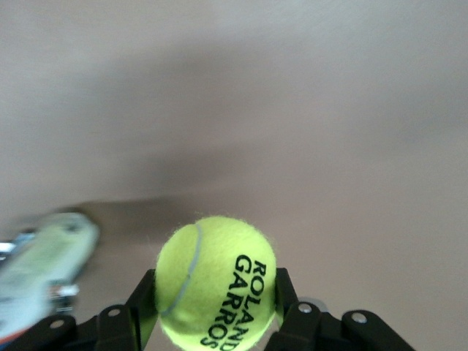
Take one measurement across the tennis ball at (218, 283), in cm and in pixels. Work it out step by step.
Real size ≈ 5.6 cm
Edges: (156, 283), (274, 283)
Size in pixels = 274 − 156 = 118 px
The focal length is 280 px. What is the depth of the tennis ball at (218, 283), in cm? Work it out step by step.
Distance from the camera = focal length × real size ÷ size in pixels = 280 × 5.6 ÷ 118 = 13.3 cm
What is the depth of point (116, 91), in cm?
33.9
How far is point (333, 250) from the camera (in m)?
0.432
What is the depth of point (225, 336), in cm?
12.1
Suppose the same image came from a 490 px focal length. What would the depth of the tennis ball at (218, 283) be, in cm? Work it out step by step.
Distance from the camera = focal length × real size ÷ size in pixels = 490 × 5.6 ÷ 118 = 23.3 cm
